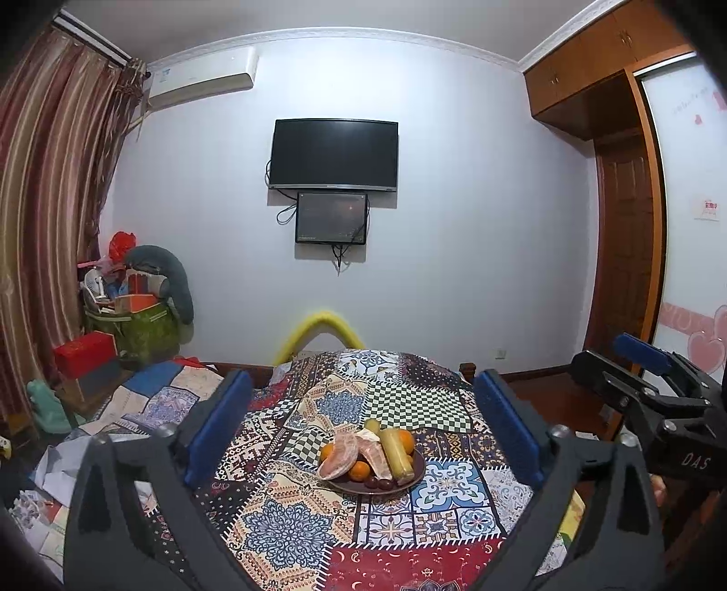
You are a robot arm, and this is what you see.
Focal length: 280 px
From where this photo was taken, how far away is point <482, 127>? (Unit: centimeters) Depth: 151.1 centimeters.
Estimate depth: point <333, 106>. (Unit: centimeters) Somewhere near 142.6 centimeters.
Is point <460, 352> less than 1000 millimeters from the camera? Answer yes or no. No
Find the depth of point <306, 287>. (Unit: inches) Maybe 63.7 inches.
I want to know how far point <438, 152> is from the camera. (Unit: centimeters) Roughly 152.8 centimeters from the viewpoint.
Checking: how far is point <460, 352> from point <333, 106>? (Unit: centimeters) Close to 179.4 centimeters.
